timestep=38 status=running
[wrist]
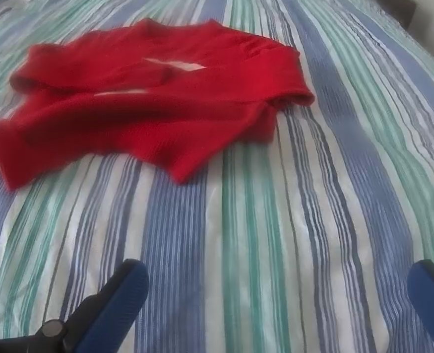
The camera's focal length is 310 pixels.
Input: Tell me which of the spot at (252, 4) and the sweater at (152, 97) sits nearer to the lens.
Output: sweater at (152, 97)
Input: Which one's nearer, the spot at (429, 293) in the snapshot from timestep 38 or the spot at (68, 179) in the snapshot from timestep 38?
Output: spot at (429, 293) in the snapshot from timestep 38
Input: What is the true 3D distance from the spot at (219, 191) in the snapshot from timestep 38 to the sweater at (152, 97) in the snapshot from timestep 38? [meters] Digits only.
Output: 0.130
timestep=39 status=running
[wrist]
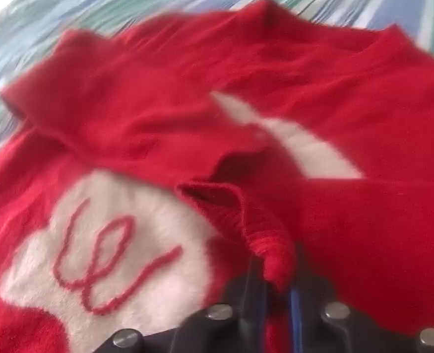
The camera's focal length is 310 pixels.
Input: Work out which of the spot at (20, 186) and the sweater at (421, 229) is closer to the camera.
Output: sweater at (421, 229)
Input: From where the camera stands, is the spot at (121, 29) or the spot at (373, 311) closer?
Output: spot at (373, 311)
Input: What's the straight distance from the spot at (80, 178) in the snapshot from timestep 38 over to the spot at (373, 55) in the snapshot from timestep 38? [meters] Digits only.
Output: 0.547
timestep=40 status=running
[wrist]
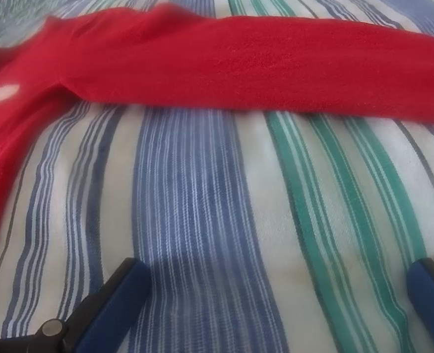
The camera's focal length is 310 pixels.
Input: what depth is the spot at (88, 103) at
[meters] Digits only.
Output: 0.194
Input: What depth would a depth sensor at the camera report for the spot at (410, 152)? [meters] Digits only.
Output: 0.110
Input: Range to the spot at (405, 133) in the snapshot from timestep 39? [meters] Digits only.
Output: 0.147
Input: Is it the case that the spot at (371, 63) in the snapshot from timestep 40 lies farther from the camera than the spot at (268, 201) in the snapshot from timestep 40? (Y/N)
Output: Y
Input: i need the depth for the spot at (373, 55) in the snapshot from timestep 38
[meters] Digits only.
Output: 0.509
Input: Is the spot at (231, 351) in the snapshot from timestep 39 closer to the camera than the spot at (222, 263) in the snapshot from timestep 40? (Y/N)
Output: Y
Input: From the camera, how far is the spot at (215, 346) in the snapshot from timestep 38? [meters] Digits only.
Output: 0.199
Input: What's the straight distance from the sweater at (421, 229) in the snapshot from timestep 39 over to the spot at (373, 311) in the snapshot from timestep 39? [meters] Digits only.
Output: 0.043
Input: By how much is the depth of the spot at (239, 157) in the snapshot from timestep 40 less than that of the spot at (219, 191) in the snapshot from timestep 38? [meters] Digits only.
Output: 0.155
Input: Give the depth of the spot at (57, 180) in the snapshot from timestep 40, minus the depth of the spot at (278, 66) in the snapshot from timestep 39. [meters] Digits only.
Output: -0.064
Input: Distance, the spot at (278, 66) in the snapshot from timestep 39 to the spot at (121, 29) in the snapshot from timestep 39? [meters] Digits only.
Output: 0.214
